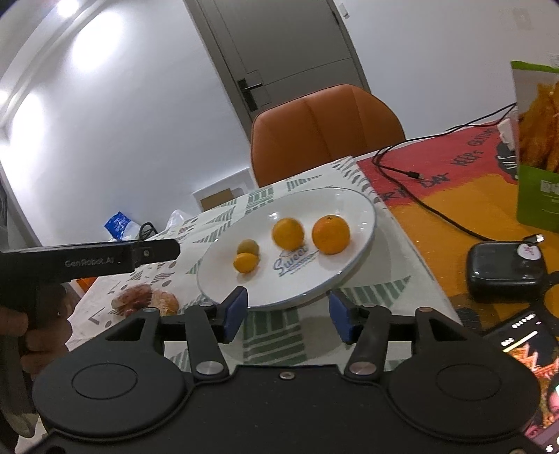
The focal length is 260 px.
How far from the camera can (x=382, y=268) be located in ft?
0.747

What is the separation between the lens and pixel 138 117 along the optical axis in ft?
5.011

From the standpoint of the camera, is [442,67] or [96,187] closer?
[442,67]

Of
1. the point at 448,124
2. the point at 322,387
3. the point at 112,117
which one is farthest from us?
the point at 112,117

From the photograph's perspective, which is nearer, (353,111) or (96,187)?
(353,111)

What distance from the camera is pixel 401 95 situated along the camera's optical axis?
1.116 m

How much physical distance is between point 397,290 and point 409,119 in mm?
1276

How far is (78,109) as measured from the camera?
1.414m

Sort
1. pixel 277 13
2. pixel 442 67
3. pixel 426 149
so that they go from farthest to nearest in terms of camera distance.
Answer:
pixel 277 13
pixel 442 67
pixel 426 149

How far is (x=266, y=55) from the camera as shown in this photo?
1.392 metres

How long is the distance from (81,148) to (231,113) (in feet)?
4.391

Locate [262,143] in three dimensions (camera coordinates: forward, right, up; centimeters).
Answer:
(73.2, -7.3, 25.6)

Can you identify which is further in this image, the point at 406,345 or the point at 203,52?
the point at 203,52

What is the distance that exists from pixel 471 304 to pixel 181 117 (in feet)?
6.049

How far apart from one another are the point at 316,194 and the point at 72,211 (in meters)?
2.529

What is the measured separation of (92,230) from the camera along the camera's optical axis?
6.276 ft

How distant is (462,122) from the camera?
0.728 metres

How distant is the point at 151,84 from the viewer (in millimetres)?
1425

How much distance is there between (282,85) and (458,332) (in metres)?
1.722

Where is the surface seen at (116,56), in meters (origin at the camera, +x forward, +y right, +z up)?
(1.275, -1.251, 1.280)

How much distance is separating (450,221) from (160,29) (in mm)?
1995

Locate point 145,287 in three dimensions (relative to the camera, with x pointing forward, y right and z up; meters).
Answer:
(0.346, -0.213, -0.086)

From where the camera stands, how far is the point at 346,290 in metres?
0.228
